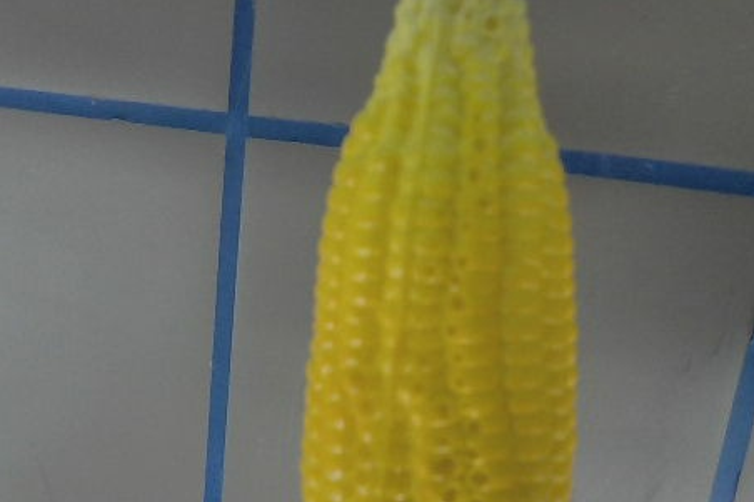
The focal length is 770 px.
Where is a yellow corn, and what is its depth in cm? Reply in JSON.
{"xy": [437, 431], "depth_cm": 11.3}
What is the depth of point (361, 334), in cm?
11.6
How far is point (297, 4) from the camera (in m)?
0.334
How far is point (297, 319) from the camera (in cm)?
36.5
